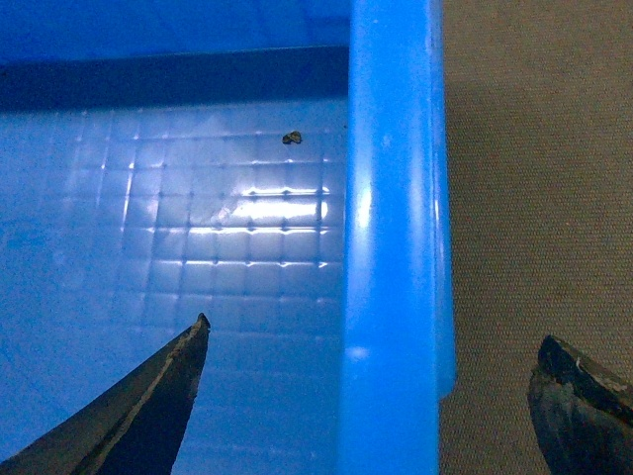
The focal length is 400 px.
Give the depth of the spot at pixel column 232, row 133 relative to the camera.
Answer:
25.8 centimetres
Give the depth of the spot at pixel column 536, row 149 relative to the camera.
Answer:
23.7 centimetres
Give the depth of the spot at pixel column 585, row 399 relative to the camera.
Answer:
8.1 centimetres
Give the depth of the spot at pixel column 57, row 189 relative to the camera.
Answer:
26.9 centimetres
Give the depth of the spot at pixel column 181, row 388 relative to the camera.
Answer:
8.7 centimetres
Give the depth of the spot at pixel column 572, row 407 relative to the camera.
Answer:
8.4 centimetres
